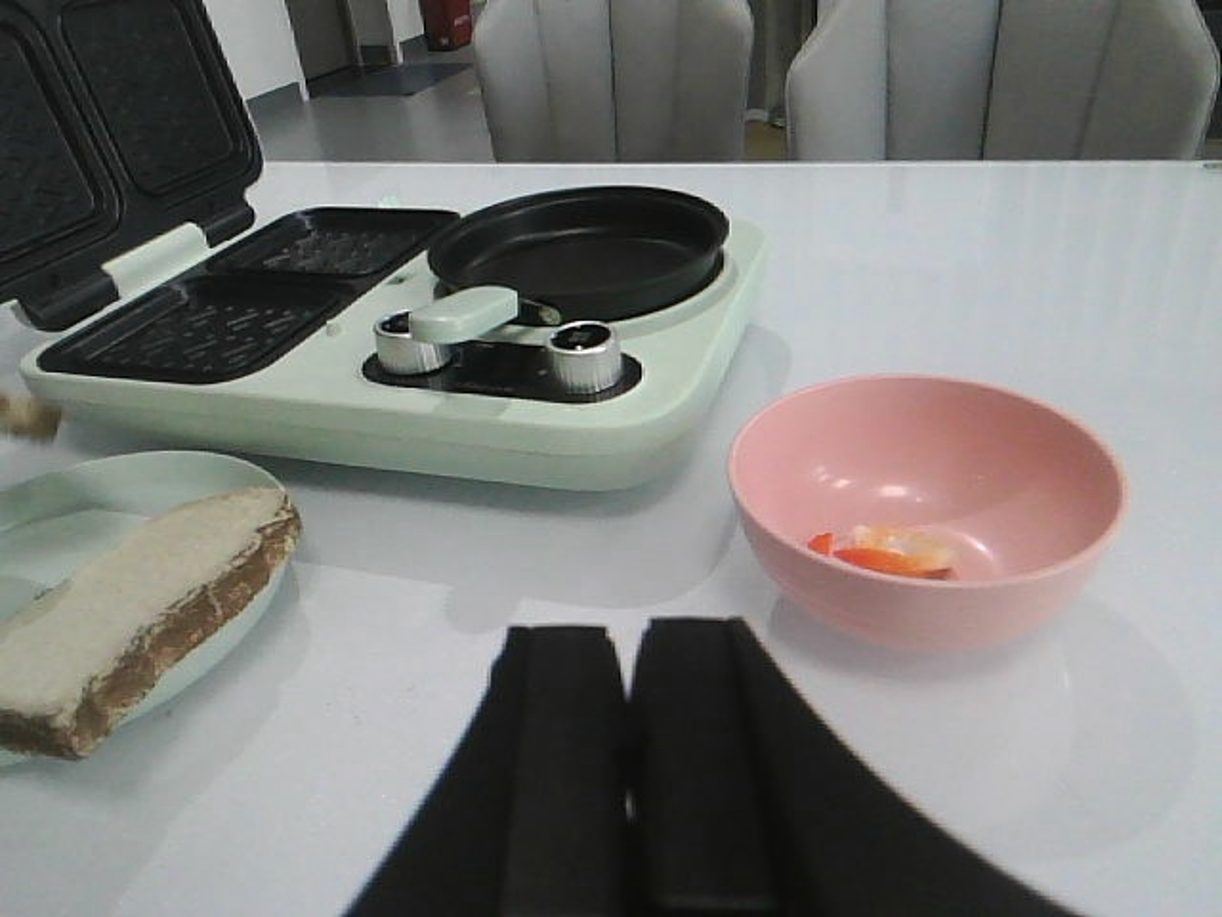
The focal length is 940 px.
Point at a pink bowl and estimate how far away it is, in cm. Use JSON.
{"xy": [969, 463], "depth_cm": 37.9}
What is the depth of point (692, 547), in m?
0.401
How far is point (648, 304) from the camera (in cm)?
45.8
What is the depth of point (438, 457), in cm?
41.4
